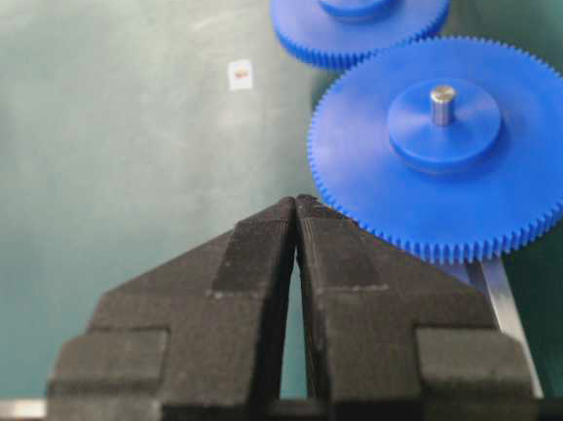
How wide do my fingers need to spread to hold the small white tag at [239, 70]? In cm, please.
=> about 1.8 centimetres
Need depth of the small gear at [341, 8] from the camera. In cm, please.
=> about 40.0 centimetres
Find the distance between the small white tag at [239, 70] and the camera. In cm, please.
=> about 47.3 centimetres
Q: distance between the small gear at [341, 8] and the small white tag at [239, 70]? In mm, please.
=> about 106 millimetres
